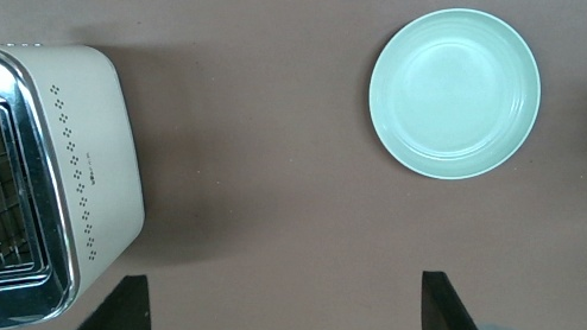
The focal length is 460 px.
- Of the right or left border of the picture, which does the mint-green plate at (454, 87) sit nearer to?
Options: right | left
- right
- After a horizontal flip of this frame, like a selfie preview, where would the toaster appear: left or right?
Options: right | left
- right
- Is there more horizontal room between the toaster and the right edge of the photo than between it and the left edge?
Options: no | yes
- yes
